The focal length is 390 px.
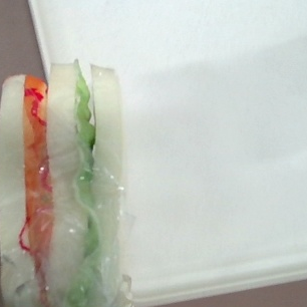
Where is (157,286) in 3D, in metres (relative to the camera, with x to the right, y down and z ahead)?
(0.002, 0.105, 0.303)

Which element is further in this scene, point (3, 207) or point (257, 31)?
point (257, 31)

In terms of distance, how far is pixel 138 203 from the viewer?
0.289 m

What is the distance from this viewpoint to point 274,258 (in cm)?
30.6

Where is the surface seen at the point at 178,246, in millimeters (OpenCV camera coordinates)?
(18, 71, 299)

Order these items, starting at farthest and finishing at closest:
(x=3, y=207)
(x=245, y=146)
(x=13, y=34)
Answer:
(x=245, y=146), (x=13, y=34), (x=3, y=207)

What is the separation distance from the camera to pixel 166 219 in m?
0.294

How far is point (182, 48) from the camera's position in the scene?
0.885ft

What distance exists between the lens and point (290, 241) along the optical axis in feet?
1.000

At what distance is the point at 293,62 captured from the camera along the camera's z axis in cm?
27.8

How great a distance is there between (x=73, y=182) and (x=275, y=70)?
0.203 metres

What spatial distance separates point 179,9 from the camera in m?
0.265

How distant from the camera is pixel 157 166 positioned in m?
0.285

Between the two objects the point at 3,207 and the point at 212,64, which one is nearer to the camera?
the point at 3,207

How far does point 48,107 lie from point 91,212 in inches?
1.43

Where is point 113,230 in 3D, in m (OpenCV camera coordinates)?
(-0.013, 0.024, 0.123)

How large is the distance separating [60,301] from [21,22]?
0.210 m

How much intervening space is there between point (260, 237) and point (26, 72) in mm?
211

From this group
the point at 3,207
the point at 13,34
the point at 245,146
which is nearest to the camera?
the point at 3,207

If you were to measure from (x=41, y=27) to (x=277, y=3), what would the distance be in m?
0.158

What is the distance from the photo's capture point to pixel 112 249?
12.1 cm

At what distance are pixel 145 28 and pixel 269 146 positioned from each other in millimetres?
122

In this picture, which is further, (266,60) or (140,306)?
(140,306)
